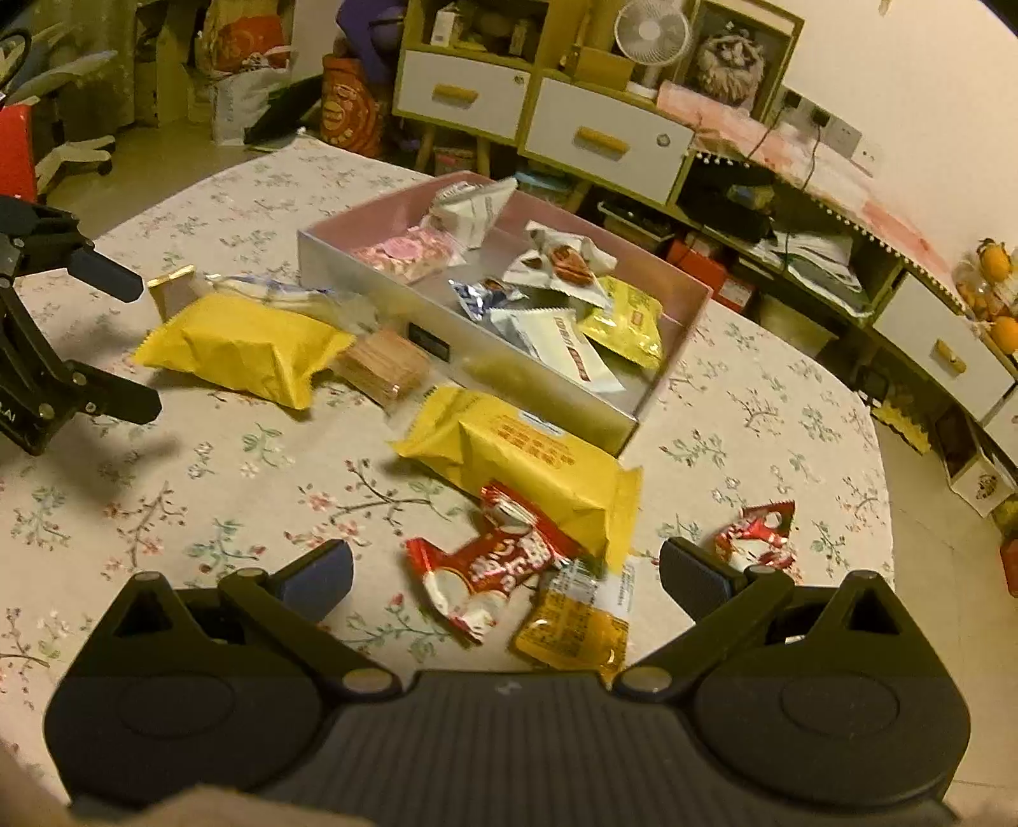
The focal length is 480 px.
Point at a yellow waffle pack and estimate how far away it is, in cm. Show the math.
Location: (471, 437)
Edge pixels: (421, 408), (633, 524)
Size in the image = sqrt((633 - 421)^2 + (524 - 408)^2) = 242 px
Physical size ≈ 11.2 cm
Distance from the camera = focal length * physical size / size in the image = 480 * 11.2 / 242 = 22.2 cm
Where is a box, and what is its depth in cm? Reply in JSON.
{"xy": [422, 311], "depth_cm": 25.7}
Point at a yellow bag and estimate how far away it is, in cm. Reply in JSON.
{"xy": [238, 343], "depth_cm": 21.8}
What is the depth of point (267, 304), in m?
0.247
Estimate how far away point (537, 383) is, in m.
0.244
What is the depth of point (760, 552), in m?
0.209
